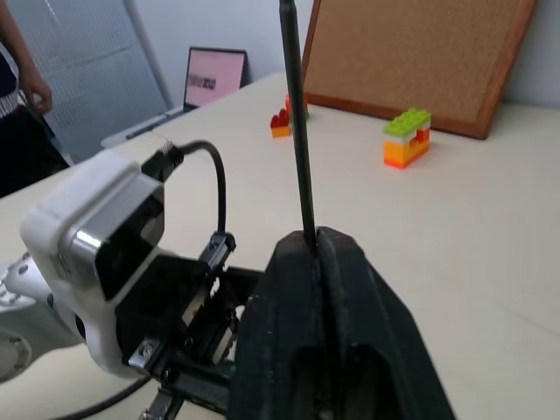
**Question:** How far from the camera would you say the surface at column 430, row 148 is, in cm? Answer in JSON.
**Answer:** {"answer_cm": 48.5}

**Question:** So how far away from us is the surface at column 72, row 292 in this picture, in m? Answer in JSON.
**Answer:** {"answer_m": 0.140}

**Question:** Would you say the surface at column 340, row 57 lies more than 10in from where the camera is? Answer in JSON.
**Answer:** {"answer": true}

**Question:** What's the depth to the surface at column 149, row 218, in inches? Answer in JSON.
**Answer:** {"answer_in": 5.9}

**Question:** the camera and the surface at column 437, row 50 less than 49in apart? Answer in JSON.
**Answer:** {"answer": true}

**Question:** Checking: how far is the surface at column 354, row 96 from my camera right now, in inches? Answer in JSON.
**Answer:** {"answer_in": 24.6}

